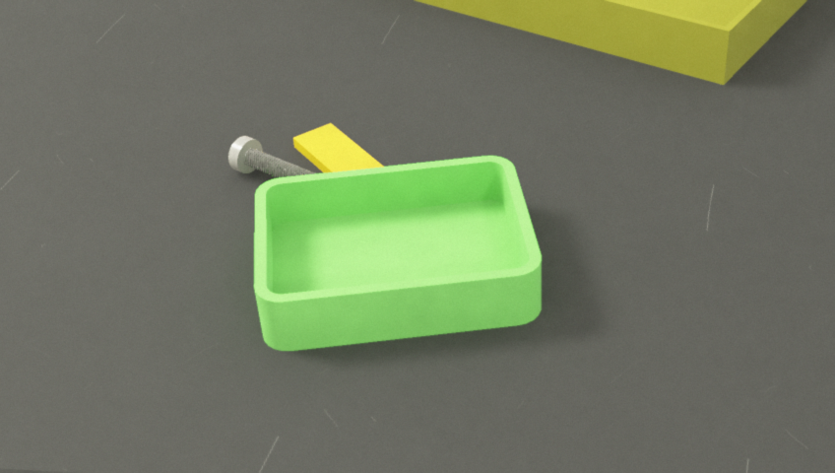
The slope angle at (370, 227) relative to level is 0 degrees.
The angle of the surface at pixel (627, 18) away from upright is 0 degrees.
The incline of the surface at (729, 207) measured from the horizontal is 0 degrees.
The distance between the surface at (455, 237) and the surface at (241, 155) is 5.2 inches.
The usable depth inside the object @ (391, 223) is 0.9 inches.
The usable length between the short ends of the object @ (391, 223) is 4.6 inches.
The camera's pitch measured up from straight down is 53 degrees.
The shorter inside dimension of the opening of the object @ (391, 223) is 3.3 inches.
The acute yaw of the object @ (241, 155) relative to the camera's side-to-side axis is 37 degrees.
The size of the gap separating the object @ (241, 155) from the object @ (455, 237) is 0.5 inches.
